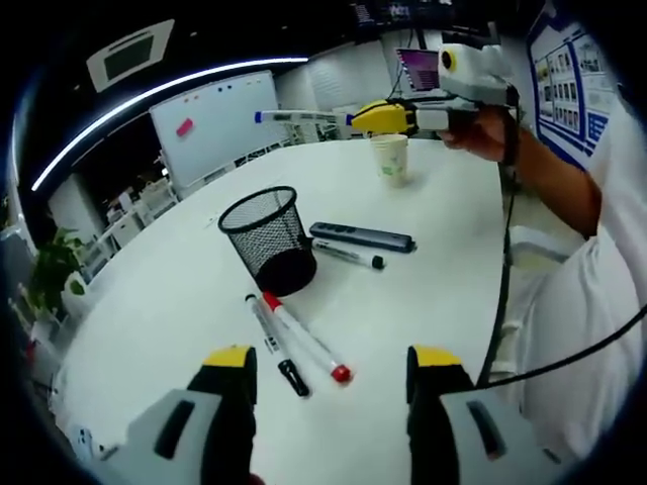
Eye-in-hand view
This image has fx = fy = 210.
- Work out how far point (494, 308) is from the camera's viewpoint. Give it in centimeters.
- 15.4 cm.
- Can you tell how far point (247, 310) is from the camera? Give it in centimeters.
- 22.9 cm.
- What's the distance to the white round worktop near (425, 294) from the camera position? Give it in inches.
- 7.6 in.
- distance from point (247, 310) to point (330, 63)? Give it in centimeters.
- 560.9 cm.
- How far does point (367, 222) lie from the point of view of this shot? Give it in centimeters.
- 31.6 cm.
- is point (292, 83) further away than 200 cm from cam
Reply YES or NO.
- YES.
